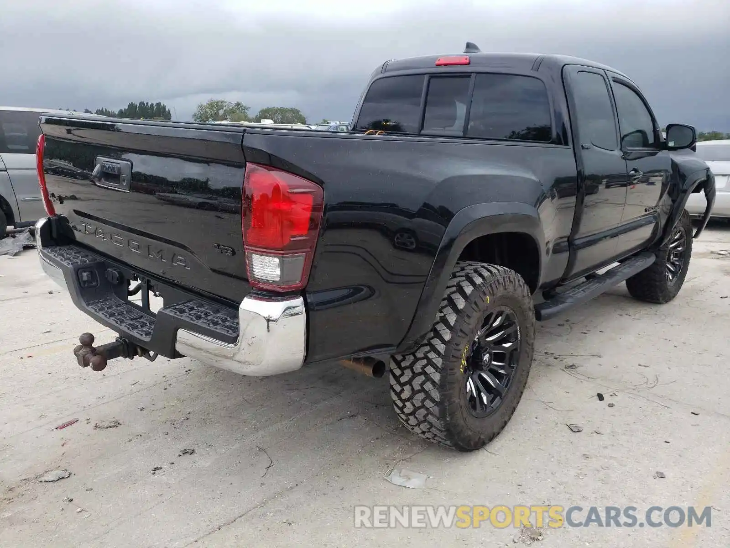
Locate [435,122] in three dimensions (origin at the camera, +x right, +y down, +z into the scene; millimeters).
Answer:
(476, -1024, 3955)

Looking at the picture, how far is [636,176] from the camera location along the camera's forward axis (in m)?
4.14

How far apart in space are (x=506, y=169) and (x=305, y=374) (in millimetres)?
1818

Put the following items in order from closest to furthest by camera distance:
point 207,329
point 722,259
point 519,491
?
point 207,329 < point 519,491 < point 722,259

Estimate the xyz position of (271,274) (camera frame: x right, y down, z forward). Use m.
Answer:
(-0.33, 0.00, 2.06)

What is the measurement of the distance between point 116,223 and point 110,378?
141 centimetres

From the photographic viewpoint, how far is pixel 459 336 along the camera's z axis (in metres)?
2.61

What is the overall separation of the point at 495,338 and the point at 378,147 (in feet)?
3.88

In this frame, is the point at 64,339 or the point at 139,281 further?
the point at 64,339

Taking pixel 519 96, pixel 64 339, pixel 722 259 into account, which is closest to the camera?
pixel 519 96

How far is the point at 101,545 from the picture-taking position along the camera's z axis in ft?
7.32

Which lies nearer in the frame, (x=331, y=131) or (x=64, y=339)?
(x=331, y=131)

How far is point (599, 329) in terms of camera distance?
4.79 m

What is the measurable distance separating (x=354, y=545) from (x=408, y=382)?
28.4 inches

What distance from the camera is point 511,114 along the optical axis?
3.69 metres

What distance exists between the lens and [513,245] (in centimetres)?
322

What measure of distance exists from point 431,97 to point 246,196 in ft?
7.61

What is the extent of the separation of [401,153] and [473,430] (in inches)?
53.3

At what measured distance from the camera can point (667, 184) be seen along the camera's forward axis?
474 cm

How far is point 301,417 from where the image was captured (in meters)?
3.21

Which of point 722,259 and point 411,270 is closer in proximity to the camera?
point 411,270

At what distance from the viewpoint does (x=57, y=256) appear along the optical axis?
3000 millimetres

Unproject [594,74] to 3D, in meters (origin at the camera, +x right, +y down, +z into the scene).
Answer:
(1.55, -1.35, 3.96)
